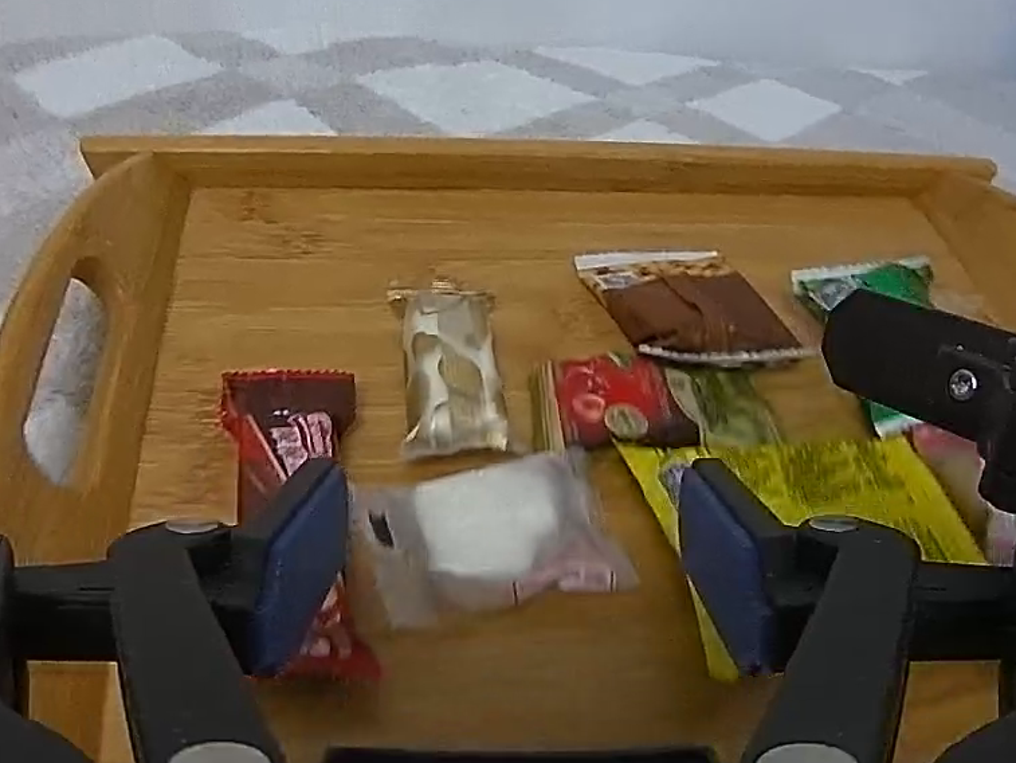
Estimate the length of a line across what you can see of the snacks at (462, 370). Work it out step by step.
Real size: about 2.7 cm
Opposite edges: (404, 372), (498, 369)
Apparent size = sqrt((498 - 404)^2 + (372 - 369)^2) = 94 px
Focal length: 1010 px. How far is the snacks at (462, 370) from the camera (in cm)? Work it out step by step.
Distance = focal length * real size / apparent size = 1010 * 2.7 / 94 = 29.0 cm
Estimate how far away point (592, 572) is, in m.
0.228
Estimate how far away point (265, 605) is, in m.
0.097
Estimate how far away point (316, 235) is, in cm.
35.0
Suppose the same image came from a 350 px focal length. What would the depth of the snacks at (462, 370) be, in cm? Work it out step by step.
Distance = focal length * real size / apparent size = 350 * 2.7 / 94 = 10.1 cm
